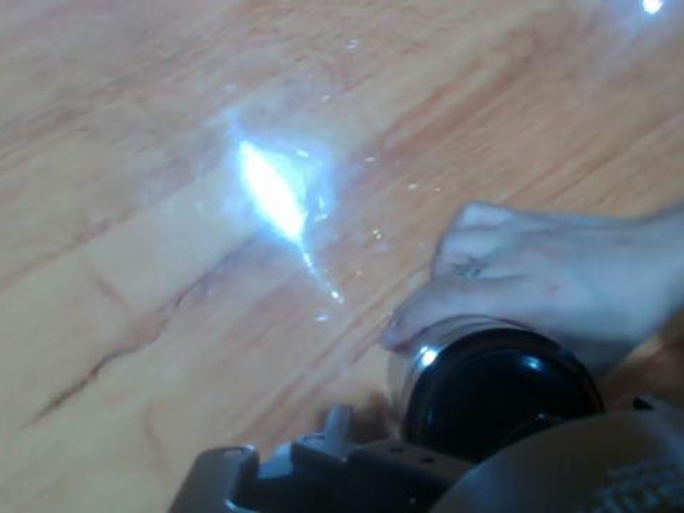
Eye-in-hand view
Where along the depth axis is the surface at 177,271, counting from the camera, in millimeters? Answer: Somewhere near 314 millimeters.
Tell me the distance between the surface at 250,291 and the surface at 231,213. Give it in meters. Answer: Estimated: 0.039 meters.
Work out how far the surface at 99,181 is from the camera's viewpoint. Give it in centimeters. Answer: About 31.5 centimeters from the camera.
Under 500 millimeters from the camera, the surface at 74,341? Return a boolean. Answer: true
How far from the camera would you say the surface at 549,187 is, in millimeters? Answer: Estimated at 314 millimeters.
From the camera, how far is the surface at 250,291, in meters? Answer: Looks like 0.314 meters.
